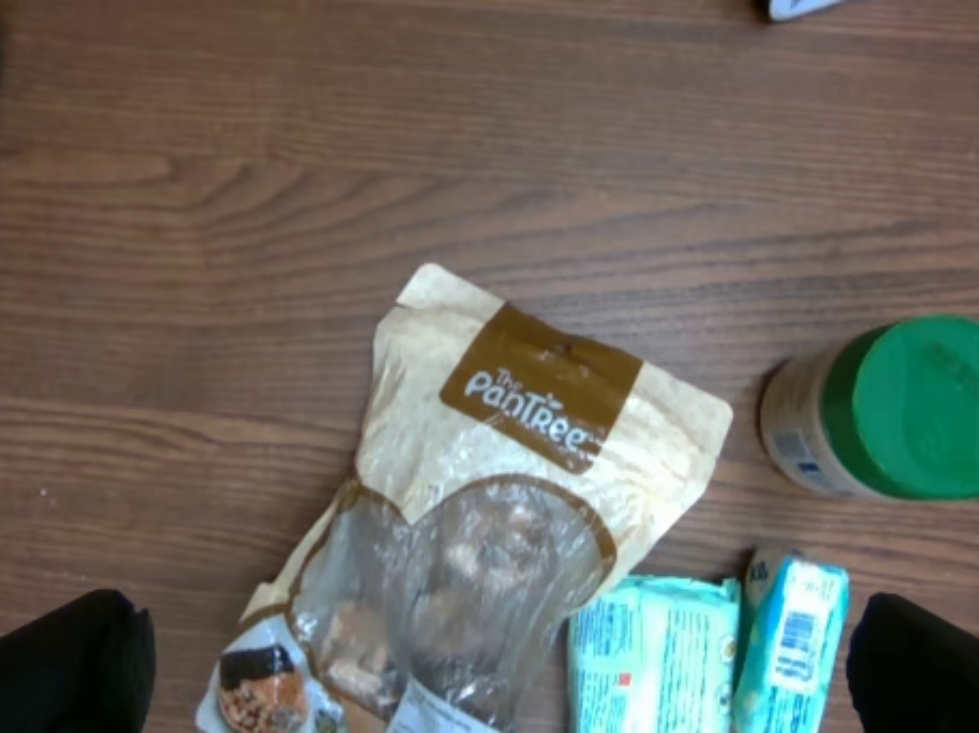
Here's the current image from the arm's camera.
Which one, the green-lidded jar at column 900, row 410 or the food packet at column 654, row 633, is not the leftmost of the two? the green-lidded jar
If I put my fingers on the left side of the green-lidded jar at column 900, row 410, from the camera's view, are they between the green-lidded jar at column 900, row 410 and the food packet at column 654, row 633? yes
